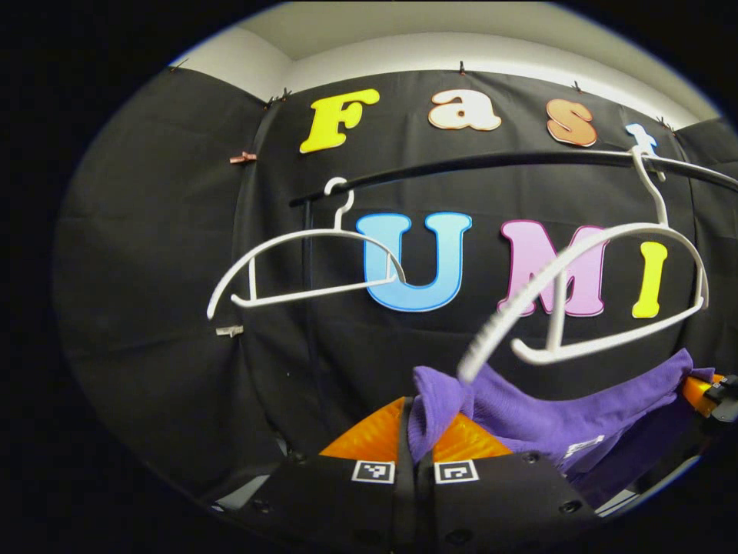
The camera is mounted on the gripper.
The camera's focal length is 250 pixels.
Estimate depth: the black rail at [508, 160]. [metres]
About 0.188 metres.
Looking from the camera, how much further away is the spot at [472, 296] than the spot at [488, 155], in metres?
About 0.438 metres.
The spot at [443, 341] is how far from the camera, in metres?
About 0.677 metres.
How do the spot at [327, 359] and the spot at [582, 188] compare, which is closer to the camera?
The spot at [582, 188].
Kindly provide the distance between the black rail at [508, 160] and the spot at [327, 359]. [metres]
About 0.847 metres.
How far from the camera would you say the spot at [606, 308] is, in metres?
About 0.468 metres.
Give me the depth of the spot at [569, 336]. [metres]
About 0.528 metres.
Next, the distance between the spot at [569, 336] and the spot at [443, 341]. [metres]
About 0.395 metres.
